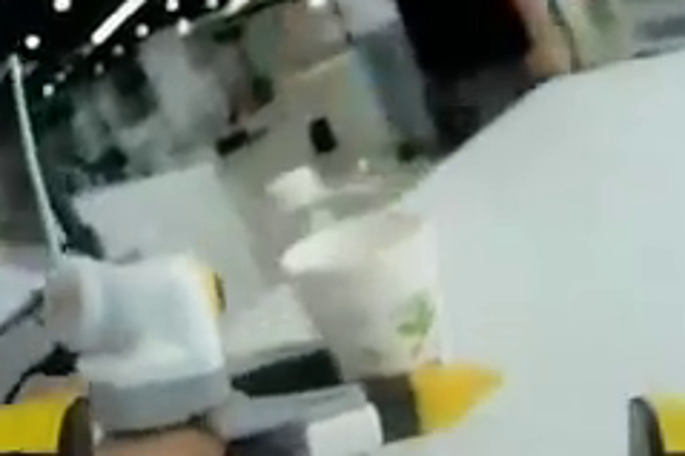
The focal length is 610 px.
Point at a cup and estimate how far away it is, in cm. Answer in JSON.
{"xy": [362, 273], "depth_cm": 24.9}
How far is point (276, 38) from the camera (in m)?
4.68
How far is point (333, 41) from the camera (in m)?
4.73
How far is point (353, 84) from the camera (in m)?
4.67
